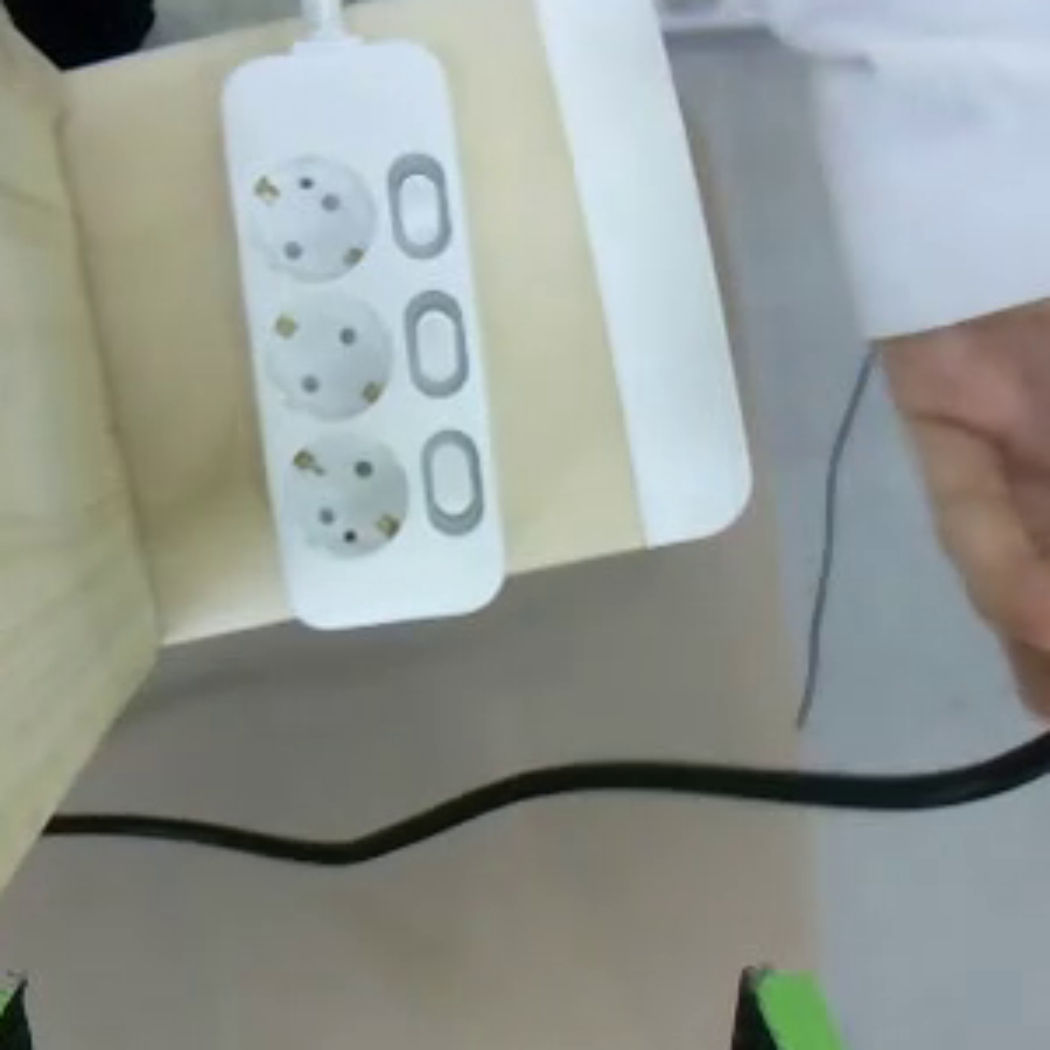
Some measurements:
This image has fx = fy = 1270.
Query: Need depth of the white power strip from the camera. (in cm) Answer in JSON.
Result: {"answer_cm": 35.8}
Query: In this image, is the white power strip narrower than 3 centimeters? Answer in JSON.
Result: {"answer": false}
